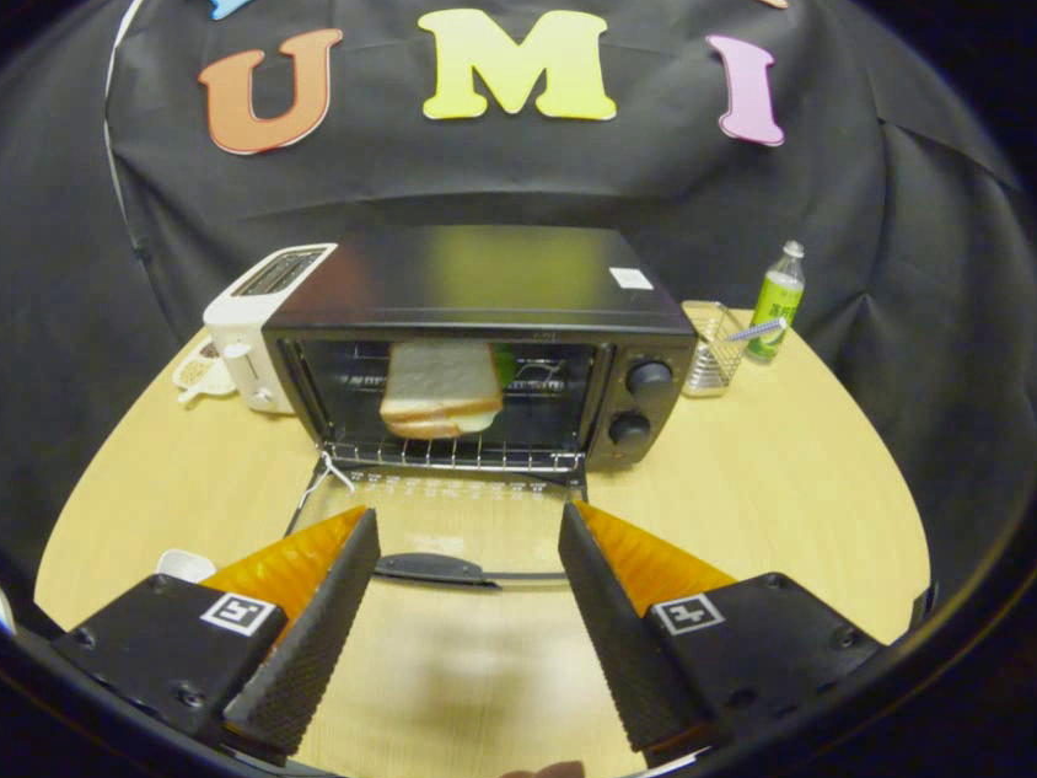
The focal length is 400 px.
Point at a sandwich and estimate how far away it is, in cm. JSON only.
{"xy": [444, 375], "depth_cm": 32.2}
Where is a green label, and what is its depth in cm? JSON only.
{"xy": [777, 299], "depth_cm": 41.3}
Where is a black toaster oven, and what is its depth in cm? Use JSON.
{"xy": [428, 301], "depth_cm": 27.1}
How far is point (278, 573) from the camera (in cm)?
9.2
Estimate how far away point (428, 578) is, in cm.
26.8
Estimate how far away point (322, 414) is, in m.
0.34
